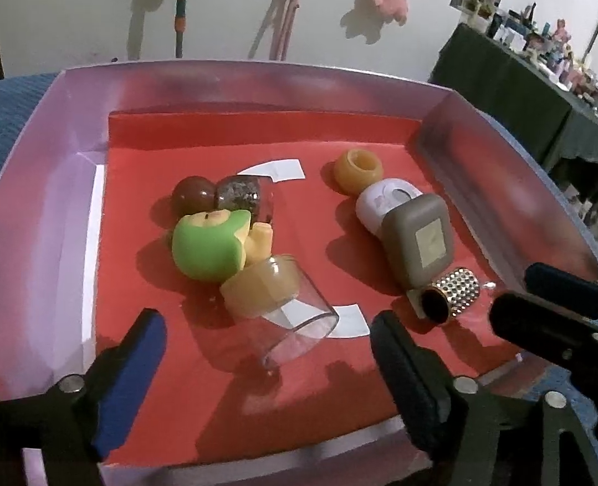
Measure how far the spot at x=546, y=193 and the spot at x=275, y=20 are from each other. Answer in meters. Use a full sentence. The distance from the spot at x=546, y=193 to the spot at x=275, y=20 is 1.149 m.
Measure how far the spot at x=69, y=425 and the spot at x=163, y=189 are from each other. Answer in meters. Use a full sentence. The distance from the spot at x=69, y=425 to the spot at x=163, y=189 is 0.167 m.
Measure how far the spot at x=292, y=292 and the spot at x=328, y=68 are from each other. Answer in meters. Use a full sentence. The distance from the spot at x=292, y=292 to the spot at x=328, y=68 is 0.165 m.
